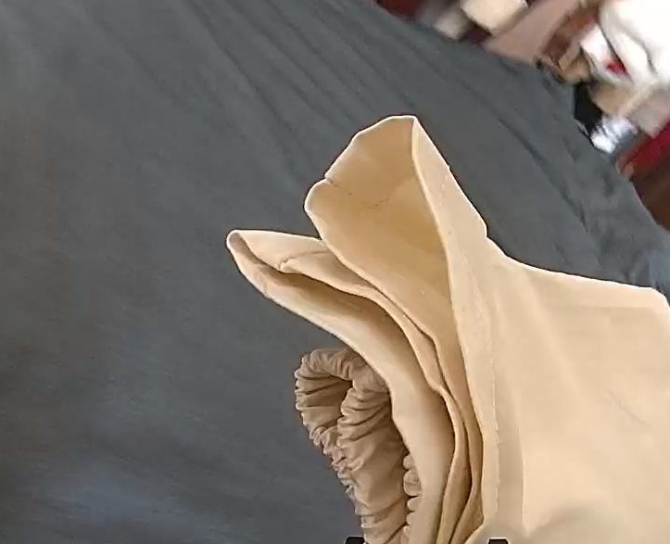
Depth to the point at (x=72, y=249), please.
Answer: About 0.376 m
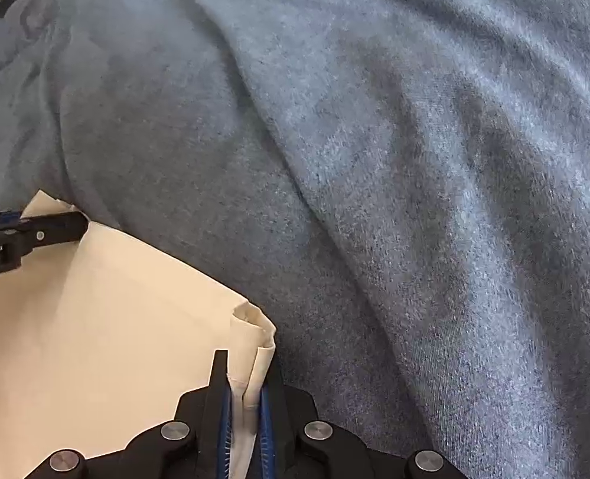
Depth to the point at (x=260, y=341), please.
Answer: About 0.102 m
